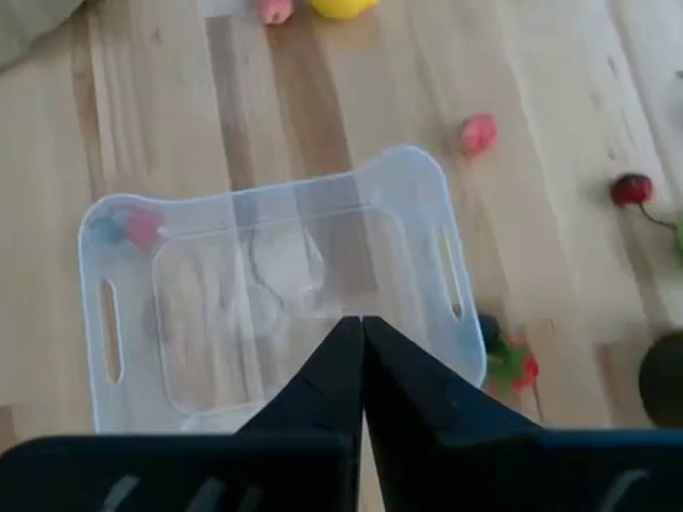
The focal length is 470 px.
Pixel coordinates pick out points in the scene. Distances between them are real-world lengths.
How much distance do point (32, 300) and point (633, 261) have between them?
0.41m

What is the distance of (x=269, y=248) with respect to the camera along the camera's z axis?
12.58 inches

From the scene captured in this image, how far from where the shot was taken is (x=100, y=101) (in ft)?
1.08

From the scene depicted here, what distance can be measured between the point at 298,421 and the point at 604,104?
0.38m

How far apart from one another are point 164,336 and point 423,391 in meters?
0.27

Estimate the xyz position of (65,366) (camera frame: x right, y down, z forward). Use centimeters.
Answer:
(-18.0, 7.2, 29.7)

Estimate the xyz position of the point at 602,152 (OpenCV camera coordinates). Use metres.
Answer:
(0.190, -0.075, 0.347)

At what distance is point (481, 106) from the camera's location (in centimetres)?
34.8

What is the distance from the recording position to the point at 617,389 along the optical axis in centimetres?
31.7

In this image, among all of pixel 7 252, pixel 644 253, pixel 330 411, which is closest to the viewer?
pixel 330 411

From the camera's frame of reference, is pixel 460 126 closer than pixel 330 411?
No

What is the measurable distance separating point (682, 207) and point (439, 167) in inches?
6.96

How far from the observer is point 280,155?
1.088ft

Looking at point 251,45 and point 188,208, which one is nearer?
point 188,208

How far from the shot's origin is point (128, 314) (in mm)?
305

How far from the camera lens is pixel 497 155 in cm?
34.2

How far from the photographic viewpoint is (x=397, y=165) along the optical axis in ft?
1.10

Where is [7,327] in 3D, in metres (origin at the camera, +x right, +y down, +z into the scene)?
(-0.220, 0.047, 0.298)

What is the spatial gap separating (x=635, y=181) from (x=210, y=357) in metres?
0.31

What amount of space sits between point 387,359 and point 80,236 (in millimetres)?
298

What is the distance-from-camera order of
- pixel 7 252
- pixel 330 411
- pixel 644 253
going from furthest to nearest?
1. pixel 644 253
2. pixel 7 252
3. pixel 330 411

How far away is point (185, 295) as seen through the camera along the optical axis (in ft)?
1.02
